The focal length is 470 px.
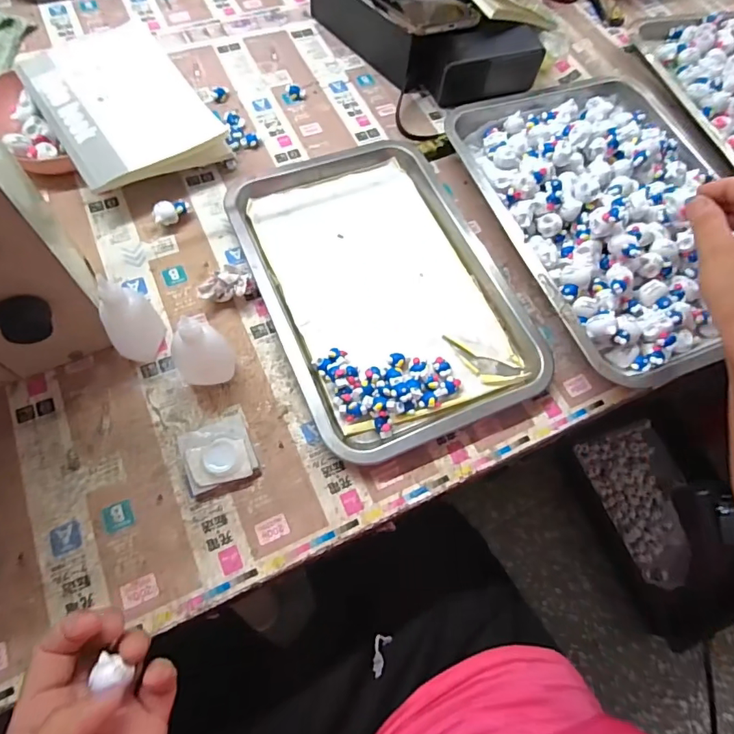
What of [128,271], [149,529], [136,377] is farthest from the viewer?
[128,271]

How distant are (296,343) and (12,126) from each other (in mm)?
394

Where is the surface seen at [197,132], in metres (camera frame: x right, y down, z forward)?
(-0.167, -0.231, 0.467)

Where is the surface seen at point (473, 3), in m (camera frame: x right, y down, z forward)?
(0.120, -0.409, 0.533)

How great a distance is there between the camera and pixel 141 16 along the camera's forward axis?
0.610 metres

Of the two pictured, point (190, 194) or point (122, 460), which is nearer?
point (122, 460)

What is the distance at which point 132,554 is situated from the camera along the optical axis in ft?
1.111

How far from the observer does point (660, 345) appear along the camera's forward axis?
0.415m

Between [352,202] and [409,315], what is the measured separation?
0.143 meters

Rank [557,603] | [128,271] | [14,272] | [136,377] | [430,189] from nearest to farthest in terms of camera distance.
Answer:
1. [14,272]
2. [136,377]
3. [128,271]
4. [430,189]
5. [557,603]

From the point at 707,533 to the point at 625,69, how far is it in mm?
543

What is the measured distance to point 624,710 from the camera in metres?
0.984

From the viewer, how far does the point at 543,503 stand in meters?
1.110

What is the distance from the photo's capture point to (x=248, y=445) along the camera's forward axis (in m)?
0.368

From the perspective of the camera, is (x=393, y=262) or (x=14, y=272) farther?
(x=393, y=262)

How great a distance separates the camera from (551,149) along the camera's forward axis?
18.12 inches

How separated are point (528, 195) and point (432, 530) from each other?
0.360m

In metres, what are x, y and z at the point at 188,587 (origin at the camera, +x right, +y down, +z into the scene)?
(-0.126, 0.155, 0.333)

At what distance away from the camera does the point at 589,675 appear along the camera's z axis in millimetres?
1008

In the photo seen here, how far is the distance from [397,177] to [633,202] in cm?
24.1

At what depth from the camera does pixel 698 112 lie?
1.716 ft

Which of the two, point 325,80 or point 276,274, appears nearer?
point 276,274

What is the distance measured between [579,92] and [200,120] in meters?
0.435
